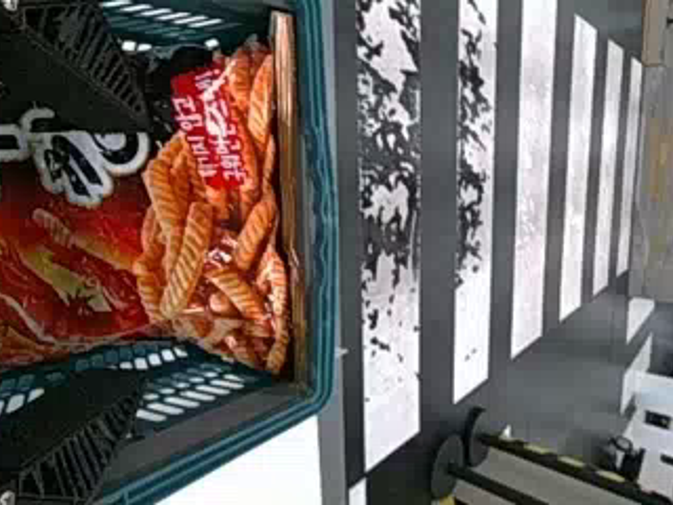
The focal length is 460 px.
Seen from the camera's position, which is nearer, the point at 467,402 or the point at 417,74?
the point at 417,74

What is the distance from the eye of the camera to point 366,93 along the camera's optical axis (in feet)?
5.382

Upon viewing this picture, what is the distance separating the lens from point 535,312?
10.422 ft

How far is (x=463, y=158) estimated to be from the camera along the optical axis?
87.43 inches

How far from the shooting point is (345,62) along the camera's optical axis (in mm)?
1543

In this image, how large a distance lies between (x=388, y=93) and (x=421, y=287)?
0.838 m

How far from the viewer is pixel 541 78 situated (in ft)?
9.470

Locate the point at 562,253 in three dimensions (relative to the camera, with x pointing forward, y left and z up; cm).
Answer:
(352.5, -170.4, -0.8)

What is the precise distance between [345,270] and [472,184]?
1022 mm

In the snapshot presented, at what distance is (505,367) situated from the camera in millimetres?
2884

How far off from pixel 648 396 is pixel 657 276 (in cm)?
186.0

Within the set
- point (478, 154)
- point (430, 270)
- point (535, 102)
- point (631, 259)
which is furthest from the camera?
point (631, 259)

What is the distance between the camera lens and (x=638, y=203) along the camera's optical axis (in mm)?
5393

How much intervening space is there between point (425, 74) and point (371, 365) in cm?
121.5

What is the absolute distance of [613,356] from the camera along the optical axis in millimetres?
5275

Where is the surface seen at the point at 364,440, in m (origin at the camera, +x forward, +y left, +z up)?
(1.834, -0.111, -0.755)

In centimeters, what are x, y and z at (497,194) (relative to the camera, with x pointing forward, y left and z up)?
(254.4, -87.8, 31.8)

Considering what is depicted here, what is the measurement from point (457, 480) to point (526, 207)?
1.648 metres

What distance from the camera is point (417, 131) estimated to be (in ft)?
6.240

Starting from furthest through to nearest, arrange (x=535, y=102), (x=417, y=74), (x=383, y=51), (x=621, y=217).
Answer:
(x=621, y=217) > (x=535, y=102) > (x=417, y=74) > (x=383, y=51)

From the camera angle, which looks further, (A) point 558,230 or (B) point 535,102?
(A) point 558,230

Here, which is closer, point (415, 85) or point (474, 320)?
point (415, 85)

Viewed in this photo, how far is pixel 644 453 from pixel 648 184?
3170mm
